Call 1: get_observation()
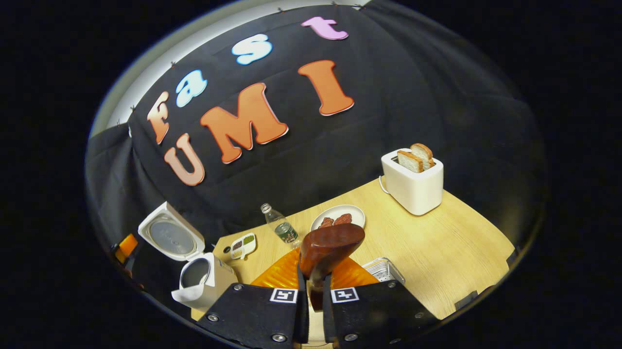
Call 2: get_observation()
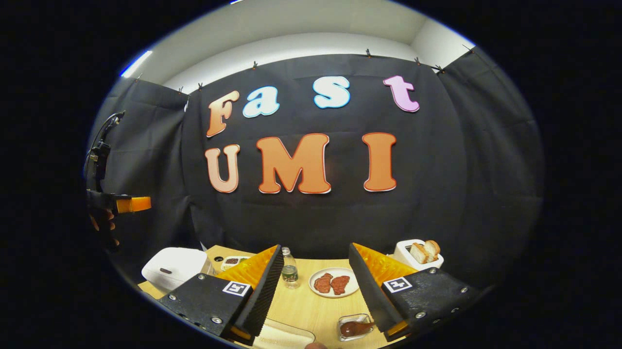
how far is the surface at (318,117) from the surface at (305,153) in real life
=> About 8.5 inches.
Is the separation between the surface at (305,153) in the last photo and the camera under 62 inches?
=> Yes.
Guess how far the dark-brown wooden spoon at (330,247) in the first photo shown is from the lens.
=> About 2.6 inches.
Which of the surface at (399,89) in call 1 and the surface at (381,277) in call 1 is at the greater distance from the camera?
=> The surface at (399,89) in call 1.
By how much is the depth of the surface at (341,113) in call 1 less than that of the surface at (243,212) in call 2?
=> 7.2 inches.
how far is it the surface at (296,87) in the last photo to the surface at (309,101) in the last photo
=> About 5.4 inches.
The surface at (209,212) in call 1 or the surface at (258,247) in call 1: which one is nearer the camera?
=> The surface at (258,247) in call 1.
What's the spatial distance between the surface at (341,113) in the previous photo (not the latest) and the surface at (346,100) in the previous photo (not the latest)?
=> About 3.1 inches.
